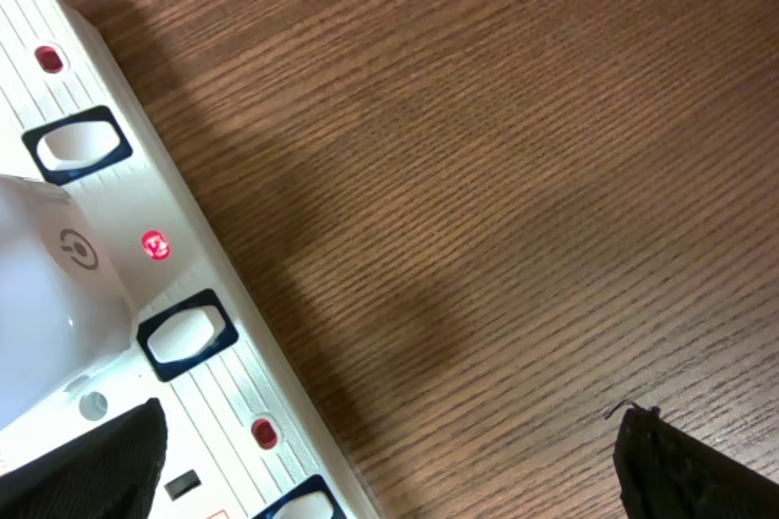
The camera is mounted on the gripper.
Report the horizontal and vertical correction that brings the gripper in line with the rounded white plug block at (7,312). A rough figure will do. Tell me briefly.
Adjust 7 cm to the left and 3 cm up.

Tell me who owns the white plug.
Can't tell from the photo.

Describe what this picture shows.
A white power strip with switches, small red indicators and a rounded white plug lies on a brown wood-grain surface, with dark gripper tips at the lower edges.

How should I move — left/right, up/down — so the gripper aims at the power strip at (209,274)? A rough figure will do. Tell me briefly.
Go 5 cm to the left and 2 cm up.

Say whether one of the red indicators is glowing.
Yes, one of the red indicators is lit.

Give me the in-plane correction for aiming the gripper at the small red lamp at (153,247). A rough figure will do. Tell me briefly.
Approximately 6 cm to the left and 3 cm up.

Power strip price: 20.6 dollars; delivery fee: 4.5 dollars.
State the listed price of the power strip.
The power strip is listed at 20.6 dollars.

